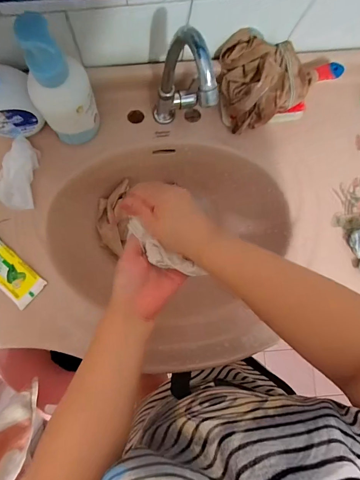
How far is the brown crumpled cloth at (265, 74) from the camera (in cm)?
45.6
